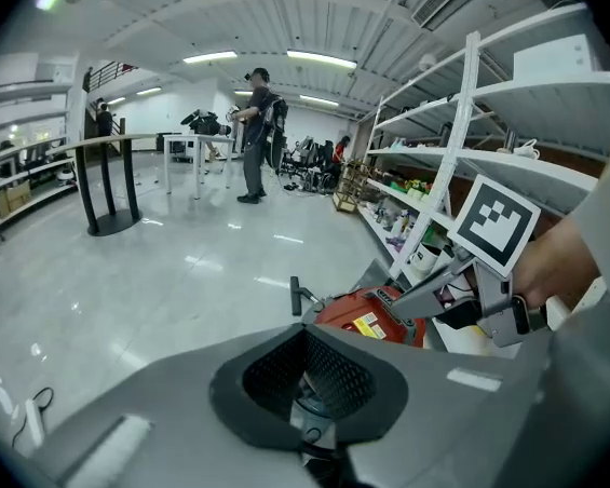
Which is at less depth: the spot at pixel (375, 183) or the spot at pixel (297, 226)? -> The nearer one is the spot at pixel (297, 226).
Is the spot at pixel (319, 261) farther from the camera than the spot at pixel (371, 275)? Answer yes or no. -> yes
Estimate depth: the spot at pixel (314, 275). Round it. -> Looks like 1.1 meters.
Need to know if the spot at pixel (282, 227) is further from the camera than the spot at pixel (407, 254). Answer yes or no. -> yes
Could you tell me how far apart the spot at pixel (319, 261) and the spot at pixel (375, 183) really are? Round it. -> I get 1.4 meters.
